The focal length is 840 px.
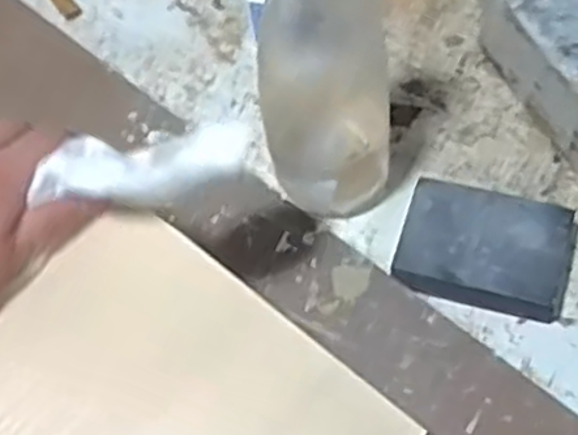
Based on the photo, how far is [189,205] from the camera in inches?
21.05

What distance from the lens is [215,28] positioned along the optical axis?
0.635 meters

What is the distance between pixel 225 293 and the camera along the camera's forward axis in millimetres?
386

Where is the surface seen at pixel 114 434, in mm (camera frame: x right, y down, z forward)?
(-73, 91, 357)

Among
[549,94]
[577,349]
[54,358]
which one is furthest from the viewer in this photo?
[549,94]

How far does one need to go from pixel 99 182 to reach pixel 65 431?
10.8cm

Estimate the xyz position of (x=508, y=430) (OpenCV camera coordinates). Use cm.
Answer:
(11.9, 11.6, 44.3)

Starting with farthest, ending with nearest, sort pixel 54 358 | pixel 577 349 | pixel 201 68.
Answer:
pixel 201 68 → pixel 577 349 → pixel 54 358

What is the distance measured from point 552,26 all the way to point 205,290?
28.9 cm

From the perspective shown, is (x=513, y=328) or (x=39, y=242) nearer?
(x=39, y=242)

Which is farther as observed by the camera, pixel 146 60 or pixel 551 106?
pixel 146 60

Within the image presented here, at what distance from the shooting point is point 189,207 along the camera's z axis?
53.4 centimetres

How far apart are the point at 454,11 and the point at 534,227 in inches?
8.08

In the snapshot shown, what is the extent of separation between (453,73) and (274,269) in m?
0.203

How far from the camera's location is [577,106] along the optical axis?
50.7 centimetres

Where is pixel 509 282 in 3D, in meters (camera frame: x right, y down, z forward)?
(0.128, 0.038, 0.479)

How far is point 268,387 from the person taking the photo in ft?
1.183

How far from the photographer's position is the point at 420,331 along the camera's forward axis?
47.8cm

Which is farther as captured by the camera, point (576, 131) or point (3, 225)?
point (576, 131)

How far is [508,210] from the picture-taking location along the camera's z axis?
50.7 cm

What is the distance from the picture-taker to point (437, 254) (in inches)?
19.35

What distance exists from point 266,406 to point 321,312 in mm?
140

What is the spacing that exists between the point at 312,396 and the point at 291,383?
0.011 metres
